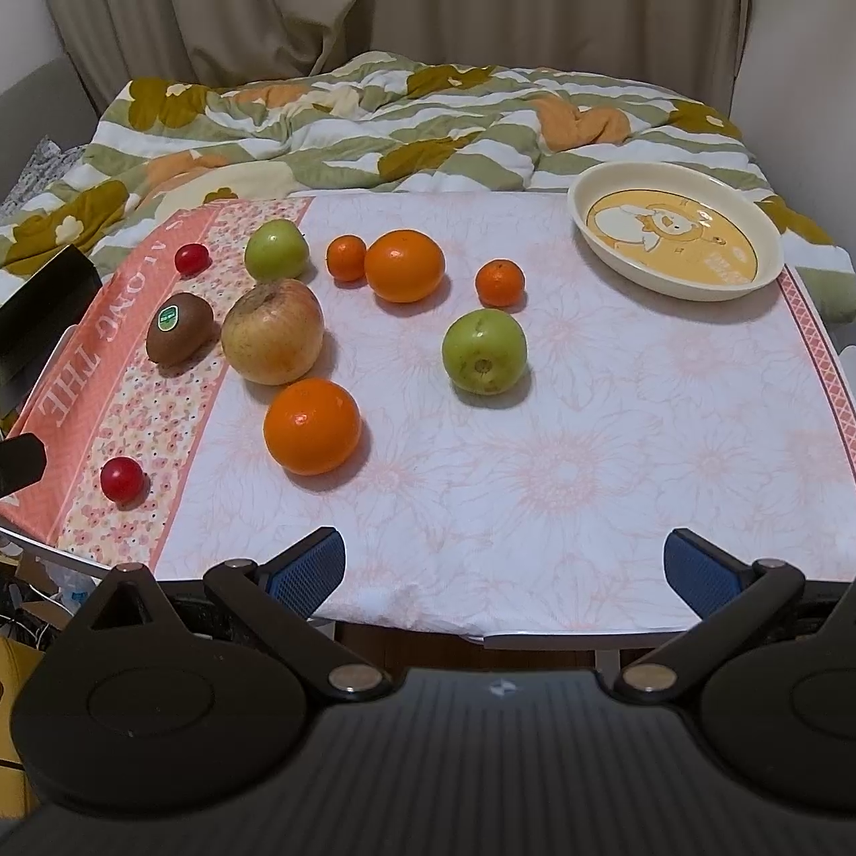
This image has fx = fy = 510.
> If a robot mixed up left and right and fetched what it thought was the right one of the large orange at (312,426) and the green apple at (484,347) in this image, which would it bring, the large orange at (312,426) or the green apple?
the large orange
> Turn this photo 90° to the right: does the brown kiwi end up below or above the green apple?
above
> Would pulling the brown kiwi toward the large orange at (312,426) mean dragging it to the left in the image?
no
